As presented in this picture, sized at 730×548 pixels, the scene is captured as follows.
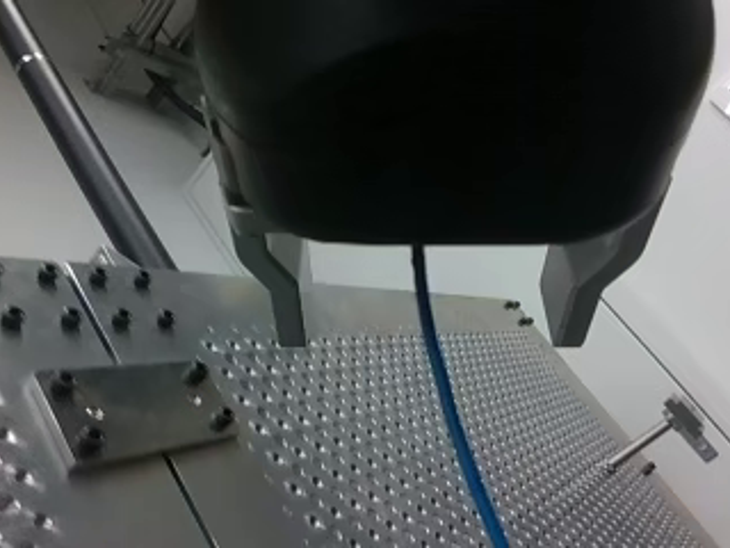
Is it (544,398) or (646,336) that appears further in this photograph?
(646,336)

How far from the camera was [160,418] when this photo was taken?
0.335 metres

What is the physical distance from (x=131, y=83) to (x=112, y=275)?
1958mm

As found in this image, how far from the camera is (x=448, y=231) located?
0.295 ft

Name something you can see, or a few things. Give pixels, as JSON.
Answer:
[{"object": "thin blue cable", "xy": [455, 423]}]

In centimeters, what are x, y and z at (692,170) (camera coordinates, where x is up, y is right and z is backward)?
(22.3, 70.5, -149.2)

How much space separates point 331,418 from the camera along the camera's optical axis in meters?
0.445

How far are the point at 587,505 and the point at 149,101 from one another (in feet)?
6.642

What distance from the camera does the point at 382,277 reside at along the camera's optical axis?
1.672m

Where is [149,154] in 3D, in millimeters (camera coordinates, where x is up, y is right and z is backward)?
(345, -622, -2032)

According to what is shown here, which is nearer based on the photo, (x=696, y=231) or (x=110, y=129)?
(x=696, y=231)

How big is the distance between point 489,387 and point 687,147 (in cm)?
108.1

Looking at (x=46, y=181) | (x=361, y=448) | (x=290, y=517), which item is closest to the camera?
(x=290, y=517)

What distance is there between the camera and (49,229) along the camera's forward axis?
1.558 meters

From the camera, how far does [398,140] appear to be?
8.0 cm

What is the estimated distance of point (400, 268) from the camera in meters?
1.649

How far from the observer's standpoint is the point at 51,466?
0.920 ft

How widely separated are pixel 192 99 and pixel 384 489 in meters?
2.079
